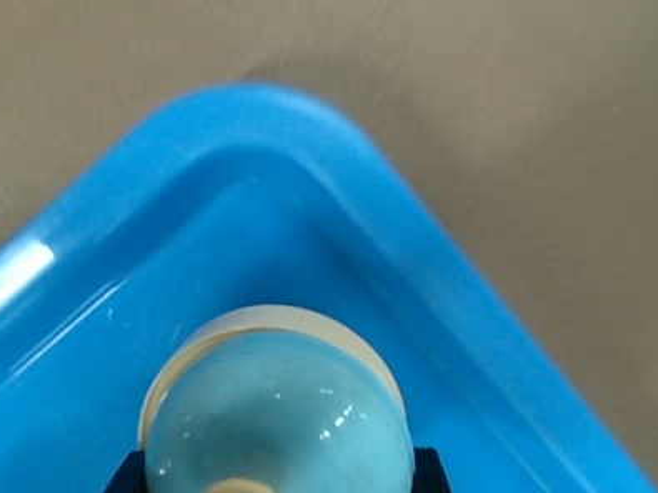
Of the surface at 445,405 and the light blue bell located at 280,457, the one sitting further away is the surface at 445,405.
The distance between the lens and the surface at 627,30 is 17.0 cm.
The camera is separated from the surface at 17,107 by 16.8 cm.
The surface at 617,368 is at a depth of 19.1 cm.
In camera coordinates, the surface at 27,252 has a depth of 14.0 cm.
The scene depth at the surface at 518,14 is 16.8 cm.
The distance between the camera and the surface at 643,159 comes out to 17.7 cm.
